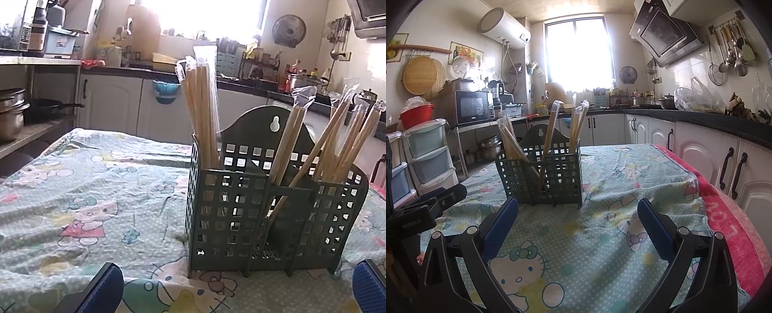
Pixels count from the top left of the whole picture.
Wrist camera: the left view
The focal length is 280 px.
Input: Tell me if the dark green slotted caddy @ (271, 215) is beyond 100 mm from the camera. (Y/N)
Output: Y
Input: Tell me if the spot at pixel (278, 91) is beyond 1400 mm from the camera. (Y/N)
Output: Y
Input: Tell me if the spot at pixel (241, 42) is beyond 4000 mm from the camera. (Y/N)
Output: N
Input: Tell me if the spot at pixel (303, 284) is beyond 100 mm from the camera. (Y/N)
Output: Y
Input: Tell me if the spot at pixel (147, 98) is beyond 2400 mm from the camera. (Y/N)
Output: N
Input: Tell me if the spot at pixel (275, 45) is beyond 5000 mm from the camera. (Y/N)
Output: N
